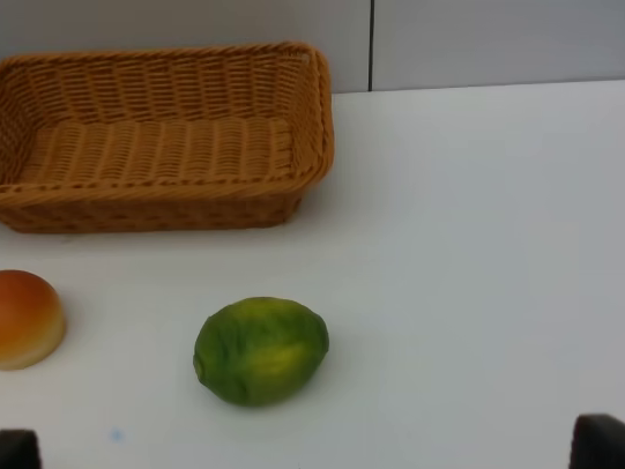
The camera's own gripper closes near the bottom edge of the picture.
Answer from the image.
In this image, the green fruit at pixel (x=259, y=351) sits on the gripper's left.
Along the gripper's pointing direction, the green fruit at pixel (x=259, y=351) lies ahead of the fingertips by 25.4 cm.
